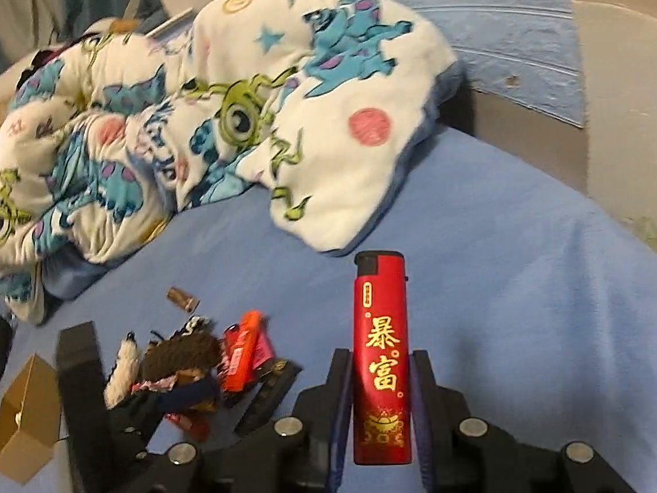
between the blue sheet at column 565, row 334 and the red lighter at column 380, row 308 which is further from camera
the blue sheet
Ignore everything else; how wide is the red lighter at column 380, row 308 (centimetres)?
around 1.8cm
Say how far the red lighter at column 380, row 308 is from the blue sheet at column 565, row 334. Answer in centimetres.
around 16.2cm
